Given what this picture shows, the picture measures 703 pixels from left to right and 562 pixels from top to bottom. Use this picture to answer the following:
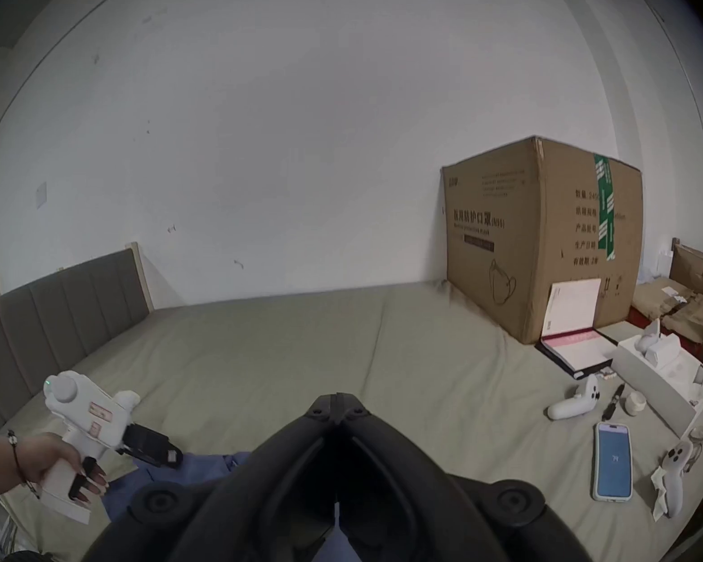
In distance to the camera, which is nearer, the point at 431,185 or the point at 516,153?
the point at 516,153

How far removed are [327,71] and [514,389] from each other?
1262 millimetres

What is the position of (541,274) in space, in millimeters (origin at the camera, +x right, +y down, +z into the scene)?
(441, -19, 490)

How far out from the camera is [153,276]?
3.491ft

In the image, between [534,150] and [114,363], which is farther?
[114,363]

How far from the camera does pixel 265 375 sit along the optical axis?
51.9 centimetres

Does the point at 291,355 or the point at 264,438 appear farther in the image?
the point at 291,355

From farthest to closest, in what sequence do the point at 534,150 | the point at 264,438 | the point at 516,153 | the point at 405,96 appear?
the point at 405,96 → the point at 516,153 → the point at 534,150 → the point at 264,438

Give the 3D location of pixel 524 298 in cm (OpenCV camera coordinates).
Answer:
(43.1, 3.8, 54.5)

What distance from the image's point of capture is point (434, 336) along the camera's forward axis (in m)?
0.635

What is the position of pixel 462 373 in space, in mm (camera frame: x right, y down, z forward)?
(230, 186, 470)

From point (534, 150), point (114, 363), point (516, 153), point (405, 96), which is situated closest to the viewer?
point (534, 150)

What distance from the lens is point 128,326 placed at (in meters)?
0.884

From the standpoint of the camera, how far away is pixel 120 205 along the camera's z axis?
950 millimetres

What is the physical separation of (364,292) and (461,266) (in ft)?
1.314

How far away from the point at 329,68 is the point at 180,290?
4.138 ft

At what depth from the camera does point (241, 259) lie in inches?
41.97

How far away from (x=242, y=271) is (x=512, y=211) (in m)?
1.053

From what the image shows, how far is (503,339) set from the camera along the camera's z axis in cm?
57.2

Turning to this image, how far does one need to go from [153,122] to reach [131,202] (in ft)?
1.404

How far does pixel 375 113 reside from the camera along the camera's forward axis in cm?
92.2

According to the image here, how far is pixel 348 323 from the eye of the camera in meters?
0.760

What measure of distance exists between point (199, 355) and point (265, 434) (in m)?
0.392
